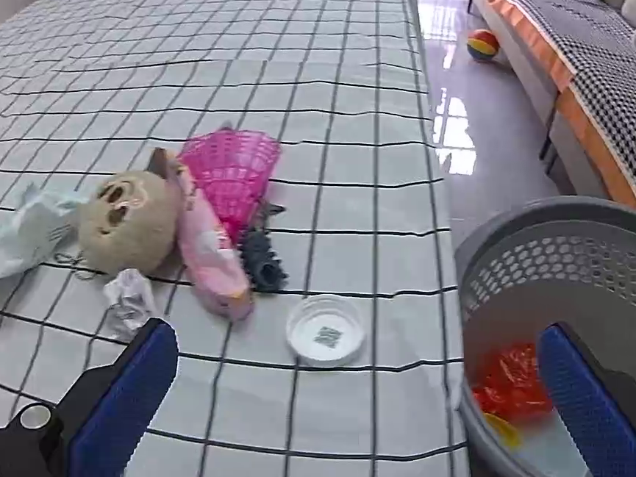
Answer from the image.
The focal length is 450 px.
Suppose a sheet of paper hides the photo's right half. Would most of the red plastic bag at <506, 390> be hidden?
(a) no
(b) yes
b
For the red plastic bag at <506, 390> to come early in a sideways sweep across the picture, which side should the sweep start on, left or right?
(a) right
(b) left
a
